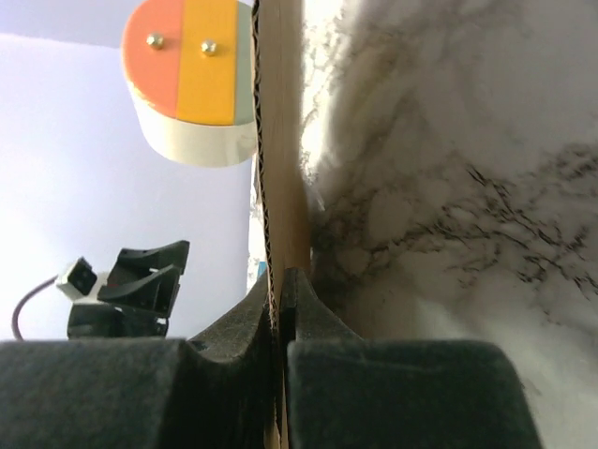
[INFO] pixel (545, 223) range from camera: 6 inches
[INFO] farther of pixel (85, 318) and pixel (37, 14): pixel (37, 14)
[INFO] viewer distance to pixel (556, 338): 6 inches
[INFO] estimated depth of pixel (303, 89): 21 inches
